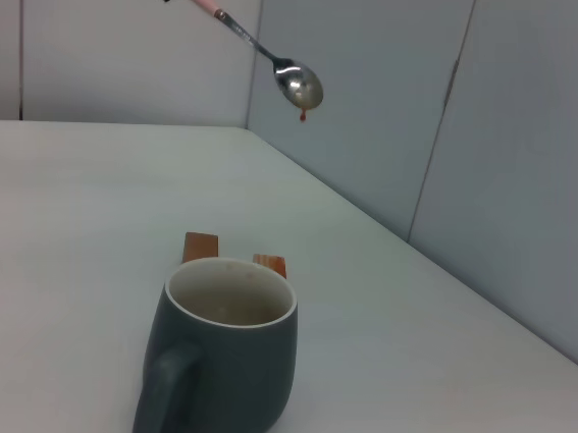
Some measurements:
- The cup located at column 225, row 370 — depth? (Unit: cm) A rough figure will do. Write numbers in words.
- thirty-four centimetres
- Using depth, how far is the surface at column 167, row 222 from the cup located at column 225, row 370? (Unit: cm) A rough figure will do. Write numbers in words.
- thirty-two centimetres
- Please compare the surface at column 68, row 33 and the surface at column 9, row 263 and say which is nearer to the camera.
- the surface at column 9, row 263
